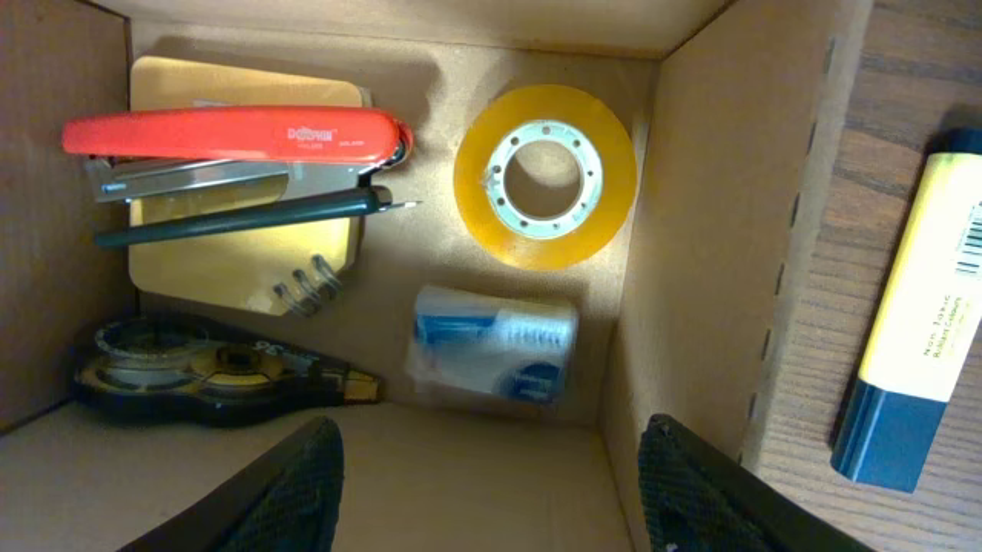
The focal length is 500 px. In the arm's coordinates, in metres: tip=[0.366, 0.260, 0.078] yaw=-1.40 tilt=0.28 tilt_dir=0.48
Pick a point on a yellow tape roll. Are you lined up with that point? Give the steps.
Yellow tape roll: at (540, 114)
Spot straight below the gripper: (507, 342)
Gap right in the picture: about 0.010 m
Gap up in the picture: about 0.073 m
Picture right, in the arm's axes = (cos(yaw), sin(yaw)) = (cos(-1.40), sin(-1.40)) = (0.170, -0.985)
Picture up, in the arm's axes = (-sin(yaw), cos(yaw)) = (0.985, 0.170)
Move = gap right * picture right + gap up * picture up = 0.010 * (0.170, -0.985) + 0.073 * (0.985, 0.170) = (0.074, 0.003) m
Goal = tip + move = (0.366, 0.260) + (0.074, 0.003) = (0.440, 0.263) m
Length of the move = sqrt(0.074^2 + 0.003^2) = 0.074 m
Lined up (within 0.02 m)? 0.074 >= 0.02, so no
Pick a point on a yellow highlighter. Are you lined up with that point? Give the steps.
Yellow highlighter: at (929, 315)
Spot straight below the gripper: (507, 342)
Gap right in the picture: about 0.131 m
Gap up in the picture: about 0.013 m
Picture right, in the arm's axes = (cos(yaw), sin(yaw)) = (cos(-1.40), sin(-1.40)) = (0.170, -0.985)
Picture up, in the arm's axes = (-sin(yaw), cos(yaw)) = (0.985, 0.170)
Move = gap right * picture right + gap up * picture up = 0.131 * (0.170, -0.985) + 0.013 * (0.985, 0.170) = (0.035, -0.127) m
Goal = tip + move = (0.366, 0.260) + (0.035, -0.127) = (0.401, 0.133) m
Length of the move = sqrt(0.035^2 + (-0.127)^2) = 0.132 m
Lined up (within 0.02 m)? 0.132 >= 0.02, so no
